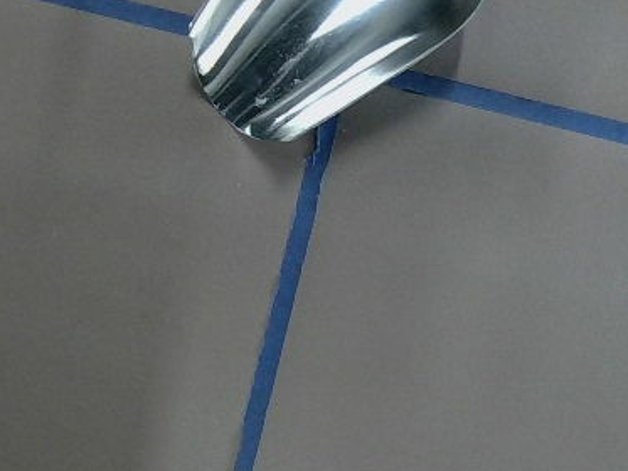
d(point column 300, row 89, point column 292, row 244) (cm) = 7.2
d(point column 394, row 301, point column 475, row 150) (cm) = 8.2
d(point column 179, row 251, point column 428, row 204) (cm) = 12.1
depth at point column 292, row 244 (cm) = 37.0
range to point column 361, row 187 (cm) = 37.3
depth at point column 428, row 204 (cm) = 37.5
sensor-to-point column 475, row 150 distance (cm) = 37.6
